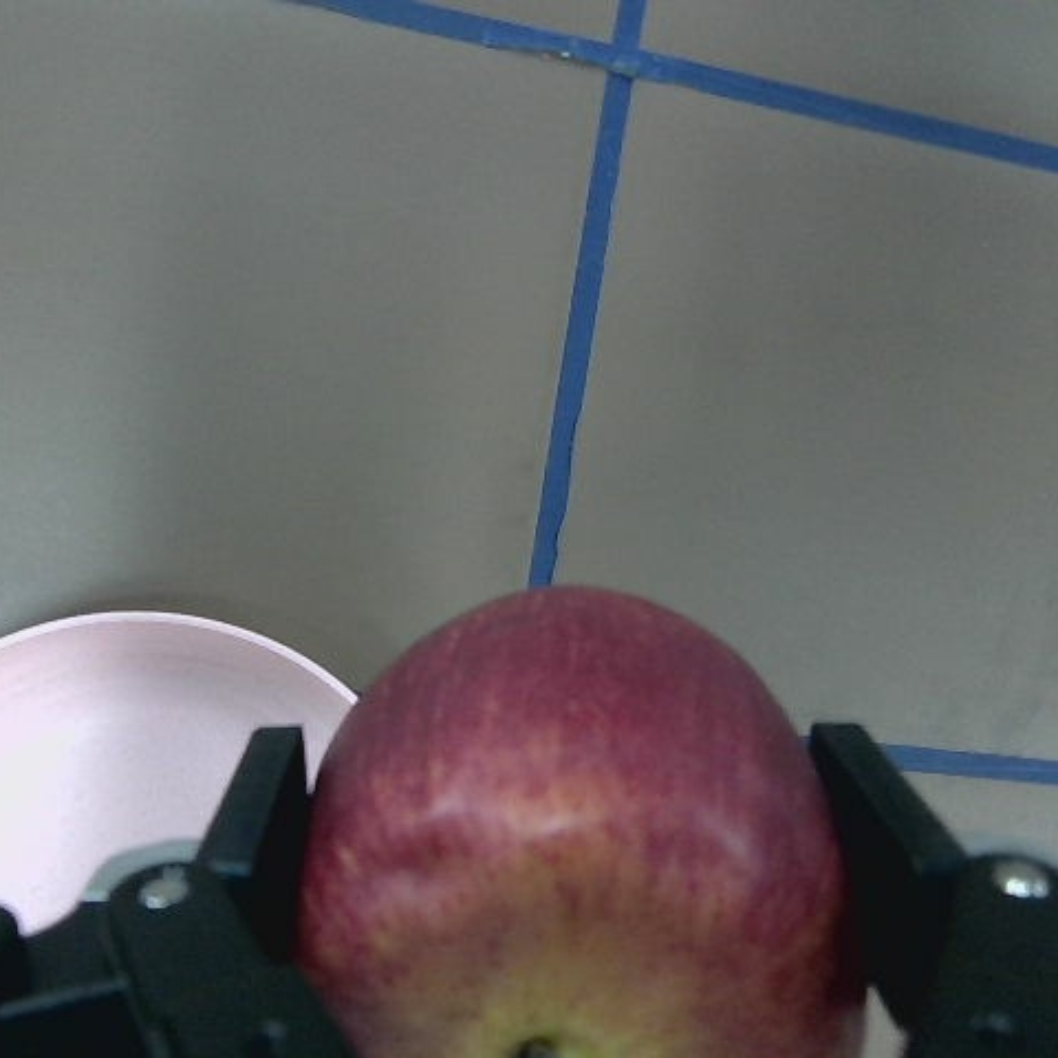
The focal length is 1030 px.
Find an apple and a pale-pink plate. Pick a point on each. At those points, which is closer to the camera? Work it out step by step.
Apple: at (574, 854), depth: about 11.4 cm
Pale-pink plate: at (82, 739), depth: about 34.4 cm
Comparison: 11.4 < 34.4
Closer to the camera: apple
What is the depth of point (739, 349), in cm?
37.8
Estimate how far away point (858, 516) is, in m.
0.391
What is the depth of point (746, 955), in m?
0.114
